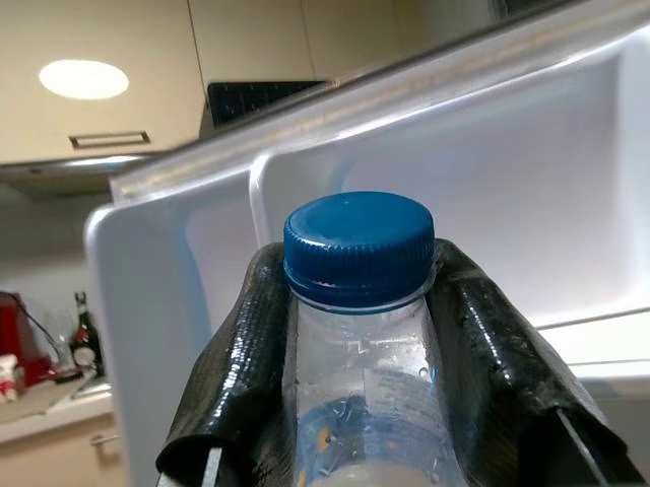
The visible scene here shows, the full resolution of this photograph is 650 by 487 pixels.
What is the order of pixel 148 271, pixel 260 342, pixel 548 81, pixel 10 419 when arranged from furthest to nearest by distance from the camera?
pixel 10 419
pixel 148 271
pixel 548 81
pixel 260 342

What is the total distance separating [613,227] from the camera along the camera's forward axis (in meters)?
0.21

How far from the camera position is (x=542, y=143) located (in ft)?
0.73

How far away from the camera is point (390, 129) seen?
0.25m

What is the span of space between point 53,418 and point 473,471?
1.03m

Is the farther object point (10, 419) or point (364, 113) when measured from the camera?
point (10, 419)

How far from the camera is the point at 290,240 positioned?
72 millimetres

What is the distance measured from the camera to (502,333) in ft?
0.20

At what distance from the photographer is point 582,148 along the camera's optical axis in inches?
8.52

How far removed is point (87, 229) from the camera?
27.6 centimetres

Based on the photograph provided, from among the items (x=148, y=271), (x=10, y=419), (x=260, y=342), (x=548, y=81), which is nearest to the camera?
(x=260, y=342)

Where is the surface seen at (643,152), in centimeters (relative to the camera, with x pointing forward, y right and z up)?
(18.7, 14.5, 4.0)

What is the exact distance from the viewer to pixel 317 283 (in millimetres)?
69

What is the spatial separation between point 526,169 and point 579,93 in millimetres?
45

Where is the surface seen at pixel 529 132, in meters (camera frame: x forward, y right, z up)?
(0.226, 0.112, 0.059)

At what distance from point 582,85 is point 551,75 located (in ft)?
0.05

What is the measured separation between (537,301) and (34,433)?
1009 mm

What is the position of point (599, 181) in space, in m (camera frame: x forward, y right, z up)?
(0.213, 0.143, 0.030)

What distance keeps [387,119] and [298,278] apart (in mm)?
203

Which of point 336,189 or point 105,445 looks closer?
point 336,189

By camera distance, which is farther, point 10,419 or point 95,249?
point 10,419

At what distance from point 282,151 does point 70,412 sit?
90.0 cm

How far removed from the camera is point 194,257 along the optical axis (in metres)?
0.31
